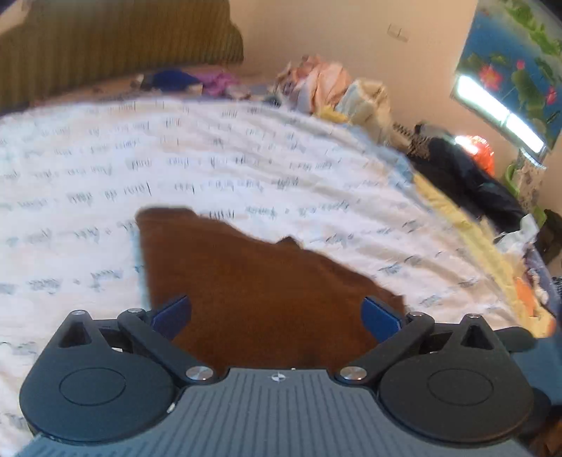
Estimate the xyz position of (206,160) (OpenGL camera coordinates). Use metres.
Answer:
(-0.104, 0.110, -0.362)

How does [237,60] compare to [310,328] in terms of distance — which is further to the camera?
[237,60]

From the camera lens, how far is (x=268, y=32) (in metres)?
1.67

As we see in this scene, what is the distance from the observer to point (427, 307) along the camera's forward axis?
247 millimetres

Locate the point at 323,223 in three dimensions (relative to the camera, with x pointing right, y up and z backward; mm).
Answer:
(56, 15, -324)

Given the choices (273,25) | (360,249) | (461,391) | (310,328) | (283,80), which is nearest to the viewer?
(461,391)

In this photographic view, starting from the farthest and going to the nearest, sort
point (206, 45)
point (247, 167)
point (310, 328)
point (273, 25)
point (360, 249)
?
point (273, 25), point (206, 45), point (247, 167), point (360, 249), point (310, 328)

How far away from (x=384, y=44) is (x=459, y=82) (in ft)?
2.21

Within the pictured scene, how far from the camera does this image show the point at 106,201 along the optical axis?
0.809ft

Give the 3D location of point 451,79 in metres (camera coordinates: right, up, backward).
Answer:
(1.368, 1.238, -1.455)

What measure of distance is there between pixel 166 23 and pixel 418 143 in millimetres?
1327

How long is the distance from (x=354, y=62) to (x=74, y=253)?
7.047 ft

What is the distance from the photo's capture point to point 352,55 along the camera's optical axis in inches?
63.87

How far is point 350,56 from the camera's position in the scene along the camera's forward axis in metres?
1.63

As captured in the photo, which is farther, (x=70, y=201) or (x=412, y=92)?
(x=412, y=92)

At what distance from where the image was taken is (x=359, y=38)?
1.53 m

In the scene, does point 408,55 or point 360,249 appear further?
point 408,55

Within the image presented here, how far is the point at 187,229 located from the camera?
0.782 feet

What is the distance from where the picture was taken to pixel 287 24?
5.247 feet

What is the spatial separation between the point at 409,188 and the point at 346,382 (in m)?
0.47

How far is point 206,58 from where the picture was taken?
55.04 inches

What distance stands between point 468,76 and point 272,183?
86.24 inches

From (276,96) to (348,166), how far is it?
0.75 metres
